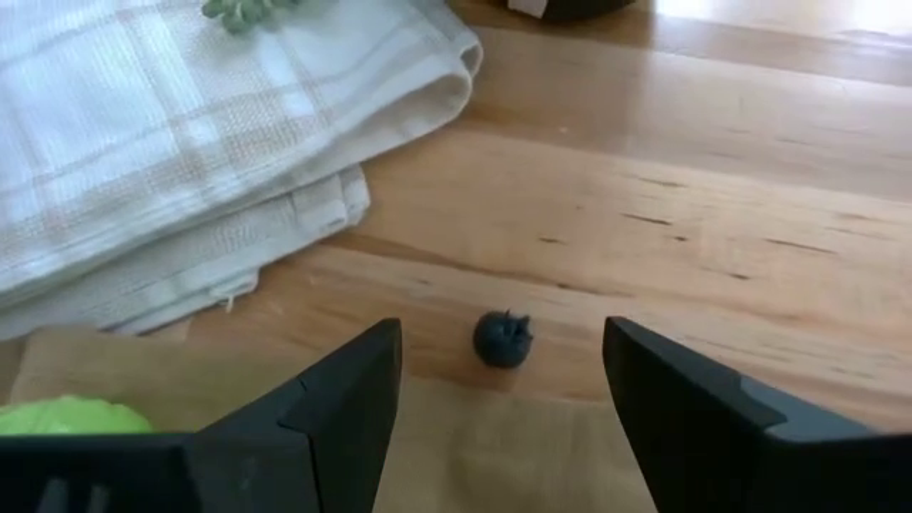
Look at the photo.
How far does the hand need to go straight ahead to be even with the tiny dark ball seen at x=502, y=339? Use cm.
0.8 cm.
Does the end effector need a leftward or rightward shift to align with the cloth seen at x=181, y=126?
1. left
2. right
1.
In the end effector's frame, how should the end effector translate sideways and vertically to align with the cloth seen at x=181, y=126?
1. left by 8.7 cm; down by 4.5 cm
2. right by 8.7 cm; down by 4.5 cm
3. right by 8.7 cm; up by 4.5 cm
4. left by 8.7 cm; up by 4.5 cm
4.
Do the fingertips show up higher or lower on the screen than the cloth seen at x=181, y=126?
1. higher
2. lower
2.
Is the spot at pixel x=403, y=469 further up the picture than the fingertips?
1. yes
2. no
2.
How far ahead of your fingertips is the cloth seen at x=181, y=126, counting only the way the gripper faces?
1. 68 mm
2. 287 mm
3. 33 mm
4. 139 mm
3.
